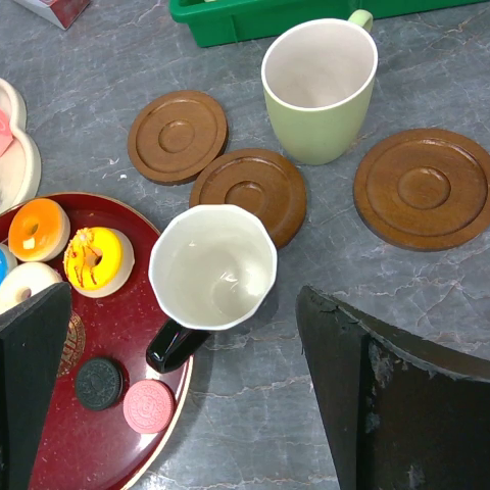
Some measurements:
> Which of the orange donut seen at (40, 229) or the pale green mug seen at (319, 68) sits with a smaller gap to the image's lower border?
the orange donut
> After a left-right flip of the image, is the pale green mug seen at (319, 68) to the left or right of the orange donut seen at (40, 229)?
left
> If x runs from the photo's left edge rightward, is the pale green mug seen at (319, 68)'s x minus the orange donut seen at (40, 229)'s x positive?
yes
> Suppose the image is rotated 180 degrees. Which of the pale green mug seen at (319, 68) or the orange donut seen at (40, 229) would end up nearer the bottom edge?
the pale green mug
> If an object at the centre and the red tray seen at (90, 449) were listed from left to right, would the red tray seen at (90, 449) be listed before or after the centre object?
before
